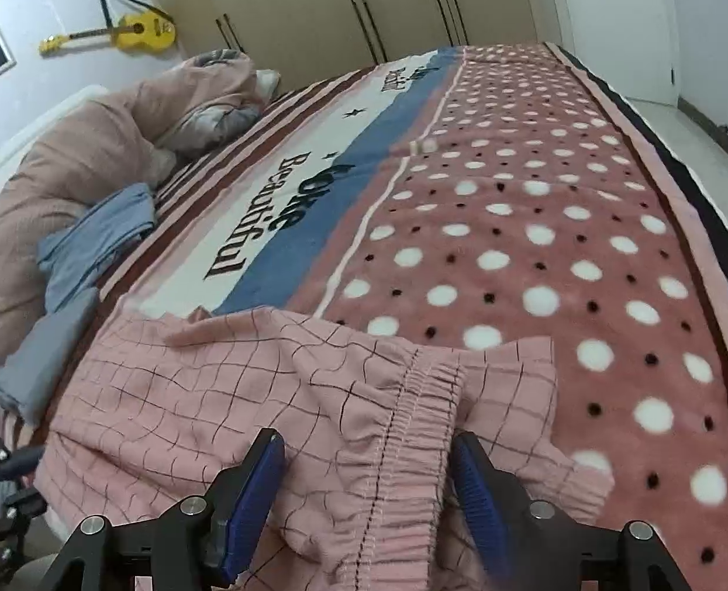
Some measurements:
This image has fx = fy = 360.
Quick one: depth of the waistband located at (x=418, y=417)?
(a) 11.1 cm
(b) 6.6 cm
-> a
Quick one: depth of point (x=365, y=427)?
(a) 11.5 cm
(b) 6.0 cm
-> a
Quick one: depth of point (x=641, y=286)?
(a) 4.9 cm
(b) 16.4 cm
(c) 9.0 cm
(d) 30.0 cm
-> b
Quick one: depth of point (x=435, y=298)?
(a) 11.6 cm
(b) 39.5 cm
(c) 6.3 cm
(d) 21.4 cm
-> d
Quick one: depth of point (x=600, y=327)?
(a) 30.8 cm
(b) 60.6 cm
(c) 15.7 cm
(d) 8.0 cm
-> c
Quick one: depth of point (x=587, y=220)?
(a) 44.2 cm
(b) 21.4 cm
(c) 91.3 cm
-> b
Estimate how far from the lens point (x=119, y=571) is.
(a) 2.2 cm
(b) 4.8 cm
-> b
